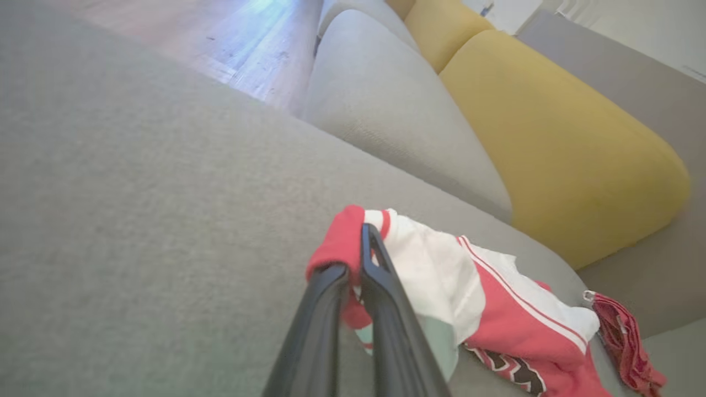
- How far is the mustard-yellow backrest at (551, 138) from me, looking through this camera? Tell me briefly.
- 75.3 cm.
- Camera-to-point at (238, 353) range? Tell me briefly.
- Approximately 13.8 cm.
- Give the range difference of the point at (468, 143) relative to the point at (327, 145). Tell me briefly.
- About 44.1 cm further away.
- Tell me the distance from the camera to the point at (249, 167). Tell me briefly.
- Somewhere near 22.1 cm.
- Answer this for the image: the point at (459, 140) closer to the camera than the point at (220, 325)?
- Nope.
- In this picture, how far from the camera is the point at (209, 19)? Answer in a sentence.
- Its depth is about 114.1 cm.
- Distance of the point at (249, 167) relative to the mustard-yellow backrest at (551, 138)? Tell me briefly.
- Around 86.0 cm.
